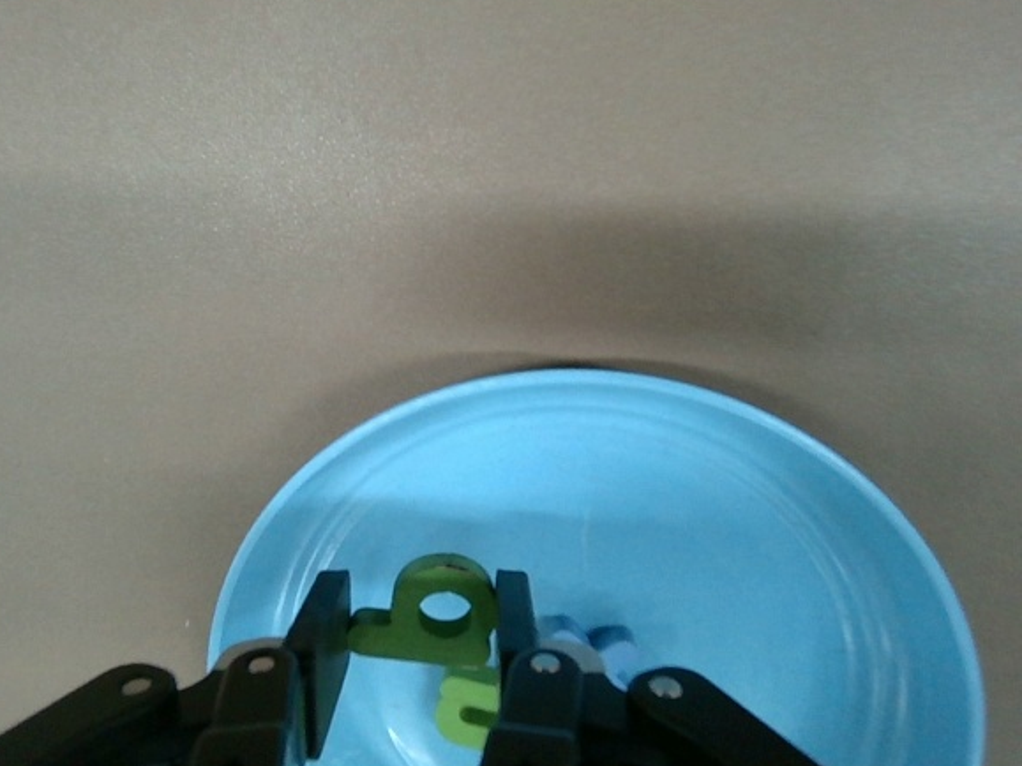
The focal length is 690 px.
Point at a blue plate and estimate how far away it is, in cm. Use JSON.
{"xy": [666, 510], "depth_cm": 18.6}
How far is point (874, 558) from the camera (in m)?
0.169
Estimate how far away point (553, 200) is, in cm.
17.7
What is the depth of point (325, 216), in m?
0.184
